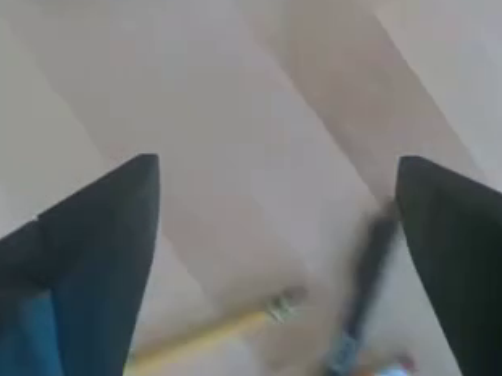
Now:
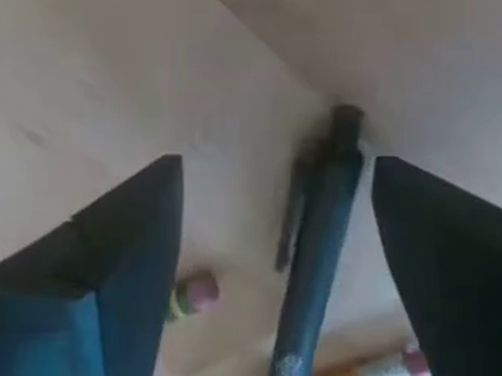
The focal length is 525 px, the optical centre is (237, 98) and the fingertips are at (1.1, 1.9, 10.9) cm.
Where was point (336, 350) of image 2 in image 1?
[365, 357]
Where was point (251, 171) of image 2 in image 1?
[338, 228]
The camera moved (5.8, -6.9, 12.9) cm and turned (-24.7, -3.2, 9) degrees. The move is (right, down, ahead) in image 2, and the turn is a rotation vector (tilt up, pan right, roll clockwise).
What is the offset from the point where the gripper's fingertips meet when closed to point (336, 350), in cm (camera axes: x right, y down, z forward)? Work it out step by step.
Match in image 1: (365, 357)
Lens distortion: small
Without the rotation = (365, 357) rotated by (24.7, 3.2, -9) degrees = (402, 92)
Parallax in y = 92 - 350 = -258 px
Pixels from centre = 92 - 98 = -6 px
Depth = (focal length * move down - pixels from centre * move ahead) / parallax = (525 * (-6.9) - (-6) * 12.9) / (-258) = (-3622.5 - (-77.4)) / (-258) = -3545.1 / (-258) = 13.7 cm
Right of the camera = (x - centre x) * depth / focal length = (336 - 237) * 13.7 / 525 = 2.6 cm
Down from the camera = (y - centre y) * depth / focal length = (350 - 98) * 13.7 / 525 = 6.6 cm
From the fingertips = (right, down, depth) - fingertips = (2.6, 6.6, 13.7) - (1.1, 1.9, 10.9) = (1.5, 4.7, 2.8) cm
If I closed now, would that point be between the fingertips? no
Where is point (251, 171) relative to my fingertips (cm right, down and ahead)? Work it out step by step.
Match in image 1: (338, 228)
Lens distortion: small
Without the rotation = (338, 228) rotated by (24.7, 3.2, -9) degrees = (370, -21)
Parallax in y = -21 - 171 = -192 px
Pixels from centre = -21 - 98 = -119 px
Depth = (focal length * move down - pixels from centre * move ahead) / parallax = (525 * (-6.9) - (-119) * 12.9) / (-192) = (-3622.5 - (-1535.1)) / (-192) = -2087.4 / (-192) = 10.9 cm
Right of the camera = (x - centre x) * depth / focal length = (251 - 237) * 10.9 / 525 = 0.3 cm
Down from the camera = (y - centre y) * depth / focal length = (171 - 98) * 10.9 / 525 = 1.5 cm
From the fingertips = (right, down, depth) - fingertips = (0.3, 1.5, 10.9) - (1.1, 1.9, 10.9) = (-0.8, -0.4, 0.0) cm
If I closed now, would that point be between the fingertips? yes
